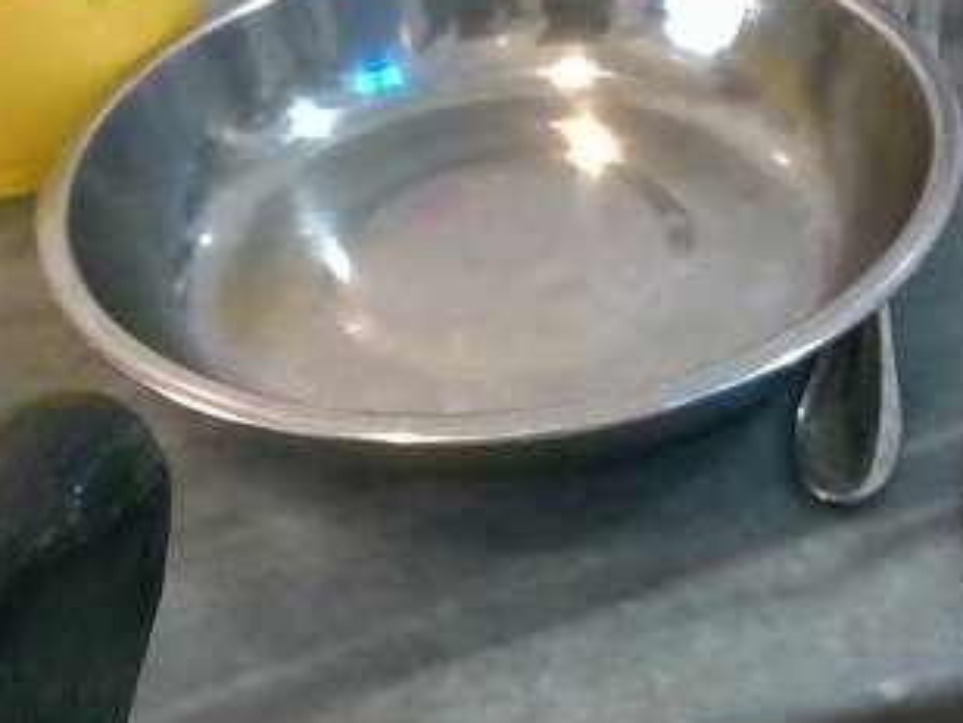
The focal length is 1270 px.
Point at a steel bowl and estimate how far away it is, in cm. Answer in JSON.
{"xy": [518, 191], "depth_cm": 25.0}
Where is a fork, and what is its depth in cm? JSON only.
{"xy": [849, 406], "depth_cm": 20.1}
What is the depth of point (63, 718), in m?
0.077
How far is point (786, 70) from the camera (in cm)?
25.3
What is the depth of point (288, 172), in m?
0.249
